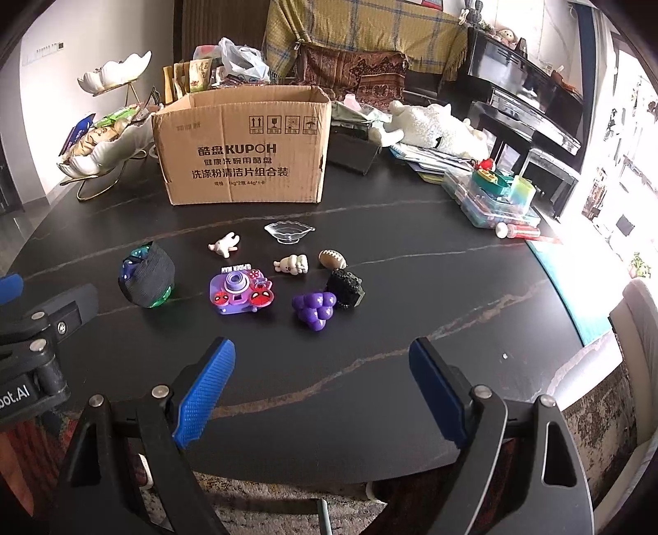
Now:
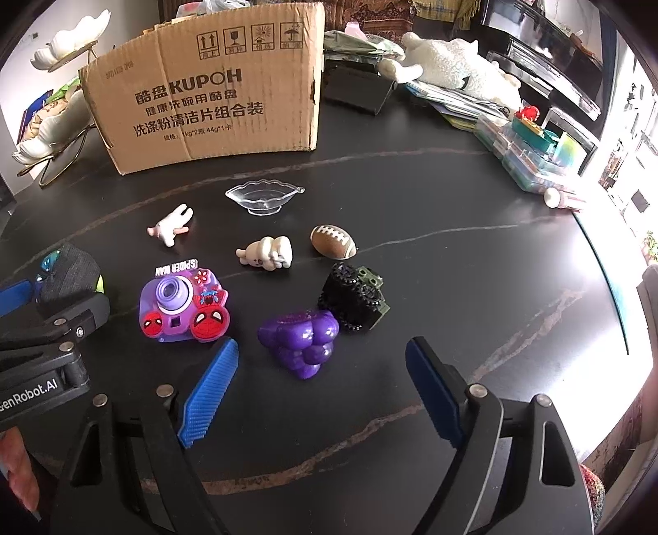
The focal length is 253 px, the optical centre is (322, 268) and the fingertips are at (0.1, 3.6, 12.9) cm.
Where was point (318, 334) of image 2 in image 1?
[325, 300]
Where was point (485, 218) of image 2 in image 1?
[441, 247]
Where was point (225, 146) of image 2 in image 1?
[258, 195]
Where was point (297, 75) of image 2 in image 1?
[312, 153]
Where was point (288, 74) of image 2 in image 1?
[306, 151]
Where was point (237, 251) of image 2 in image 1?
[274, 262]
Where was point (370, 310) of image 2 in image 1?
[353, 291]
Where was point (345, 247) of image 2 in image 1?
[340, 262]
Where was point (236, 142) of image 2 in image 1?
[266, 193]
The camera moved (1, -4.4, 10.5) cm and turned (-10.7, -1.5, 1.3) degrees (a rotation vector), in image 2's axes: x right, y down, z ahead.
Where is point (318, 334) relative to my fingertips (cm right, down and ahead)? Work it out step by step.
In image 1: (325, 300)
Lens distortion: small
With the camera's turn undone = (325, 300) rotated by (10.7, 1.5, -1.3) degrees = (332, 252)
Shift in y = 252 - 334 = -82 px
Pixels from centre = 252 - 268 = -16 px
Depth = (focal length * move down - pixels from centre * move ahead) / shift = (253 * (-4.4) - (-16) * 10.5) / (-82) = (-1113.2 - (-168)) / (-82) = -945.2 / (-82) = 11.5 cm
Right of the camera = (x - centre x) * depth / focal length = (318 - 322) * 11.5 / 253 = -0.2 cm
Down from the camera = (y - centre y) * depth / focal length = (334 - 268) * 11.5 / 253 = 3.0 cm
Offset = (right, down, depth) - fingertips = (-0.2, 3.0, 11.5) - (0.1, 3.6, 12.9) = (-0.3, -0.6, -1.4) cm
Would closing now pinch that exact spot? yes
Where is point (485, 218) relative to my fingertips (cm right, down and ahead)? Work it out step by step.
In image 1: (441, 247)
Lens distortion: too large to triangulate
Depth by eye: about 20.4 cm
Right of the camera: about 15.7 cm
Down from the camera: about -4.8 cm
Offset = (right, down, depth) - fingertips = (15.7, -4.8, 20.4) - (0.1, 3.6, 12.9) = (15.6, -8.4, 7.5) cm
Would closing now pinch that exact spot? no
